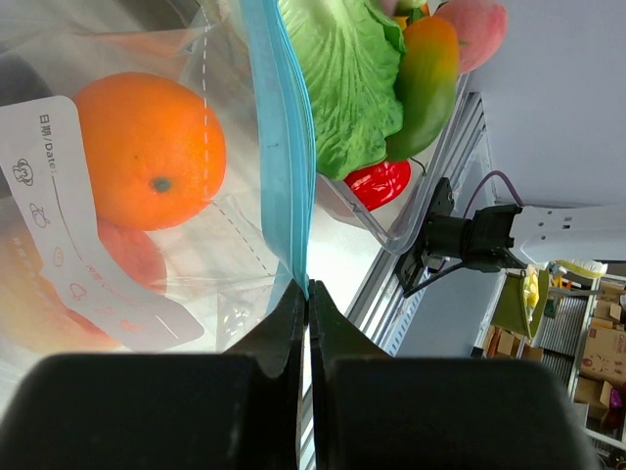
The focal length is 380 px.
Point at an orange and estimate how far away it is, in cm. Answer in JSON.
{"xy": [147, 147], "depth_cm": 17.6}
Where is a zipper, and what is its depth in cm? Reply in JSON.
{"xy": [284, 147], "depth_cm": 13.9}
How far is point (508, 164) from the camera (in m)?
0.824
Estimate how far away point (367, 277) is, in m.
0.502
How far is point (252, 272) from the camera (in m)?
0.329
